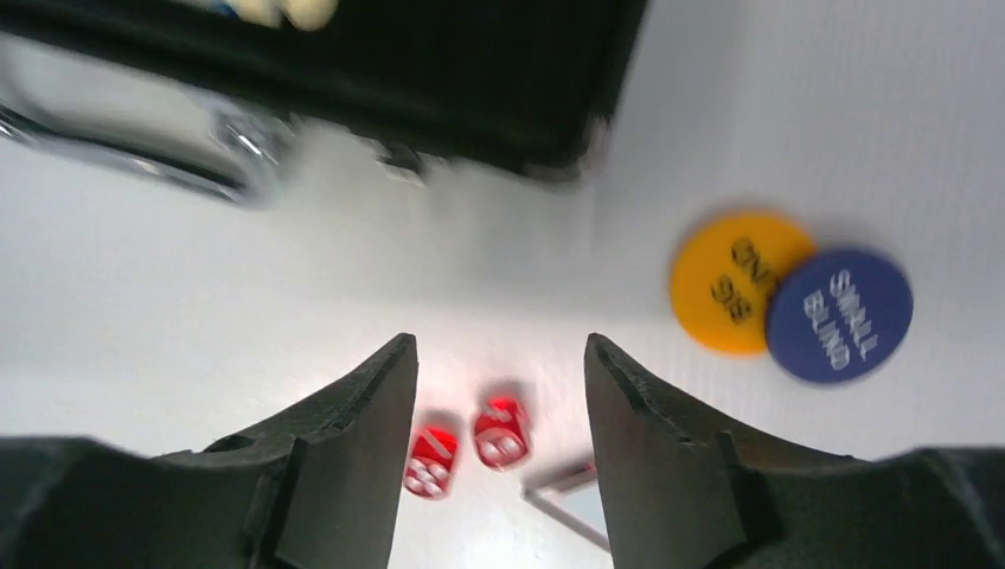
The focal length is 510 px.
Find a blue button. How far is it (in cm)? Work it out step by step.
Location: (839, 313)
Edge pixels: (785, 369), (892, 262)
Span in pixels = √((892 - 785)² + (369 - 262)²) = 151 px
Real span ≈ 4.6 cm
Distance from the camera = focal length × real span / span in pixels = 510 × 4.6 / 151 = 15.5 cm
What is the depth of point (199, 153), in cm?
17.3
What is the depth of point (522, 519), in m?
0.20
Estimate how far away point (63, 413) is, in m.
0.20
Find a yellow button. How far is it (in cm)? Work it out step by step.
Location: (735, 281)
Edge pixels: (700, 343), (766, 209)
Span in pixels = √((766 - 700)² + (343 - 209)²) = 149 px
Real span ≈ 4.8 cm
Distance from the camera = focal length × real span / span in pixels = 510 × 4.8 / 149 = 16.4 cm
